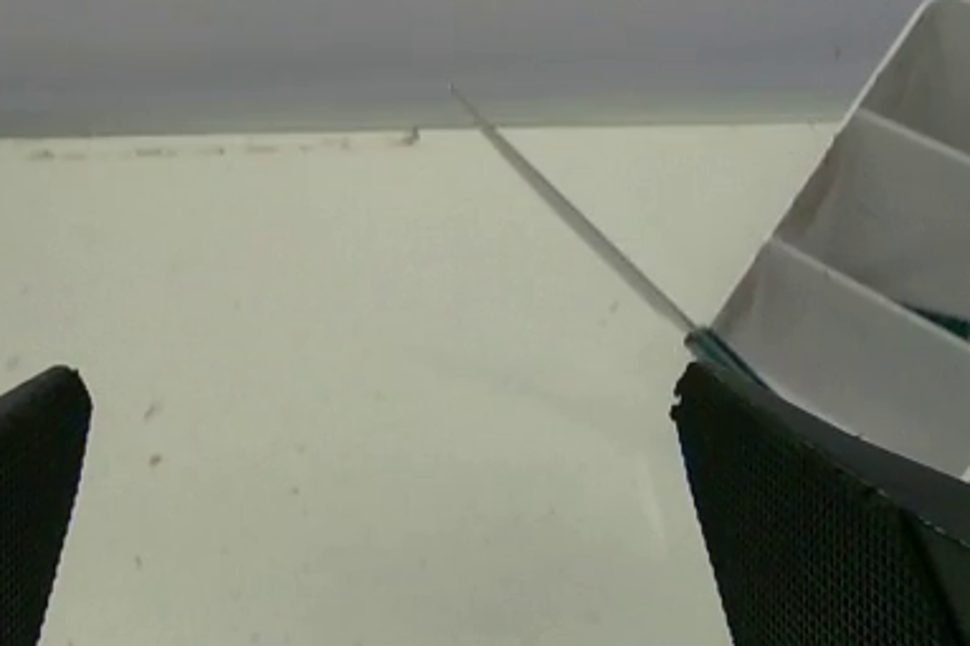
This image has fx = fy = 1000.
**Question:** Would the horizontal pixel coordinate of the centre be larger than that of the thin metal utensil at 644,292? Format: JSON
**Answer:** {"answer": "no"}

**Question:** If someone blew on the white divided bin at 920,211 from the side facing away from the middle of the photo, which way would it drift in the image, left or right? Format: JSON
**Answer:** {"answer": "left"}

